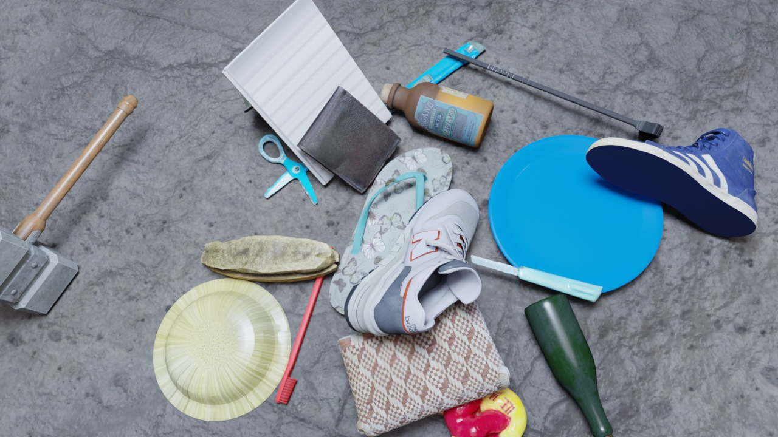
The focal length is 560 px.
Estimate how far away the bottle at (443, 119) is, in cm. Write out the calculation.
Opposite edges: (381, 92), (488, 126)
True span across the line of sight ≈ 16.0 cm
Span in the image = √((488 − 381)² + (126 − 92)²) = 112 px
Depth = focal length × true span / span in the image = 560 × 16.0 / 112 = 80.0 cm
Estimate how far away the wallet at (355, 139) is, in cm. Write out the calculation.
Opposite edges: (317, 115), (383, 165)
True span across the line of sight ≈ 11.3 cm
Span in the image = √((383 − 317)² + (165 − 115)²) = 83 px
Depth = focal length × true span / span in the image = 560 × 11.3 / 83 = 76.2 cm
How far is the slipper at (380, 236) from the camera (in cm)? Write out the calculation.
Opposite edges: (446, 152), (328, 292)
True span across the line of sight ≈ 24.5 cm
Span in the image = √((446 − 328)² + (292 − 152)²) = 183 px
Depth = focal length × true span / span in the image = 560 × 24.5 / 183 = 75.0 cm
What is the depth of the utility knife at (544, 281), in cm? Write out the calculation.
Opposite edges: (471, 261), (600, 295)
True span across the line of sight ≈ 16.7 cm
Span in the image = √((600 − 471)² + (295 − 261)²) = 133 px
Depth = focal length × true span / span in the image = 560 × 16.7 / 133 = 70.3 cm
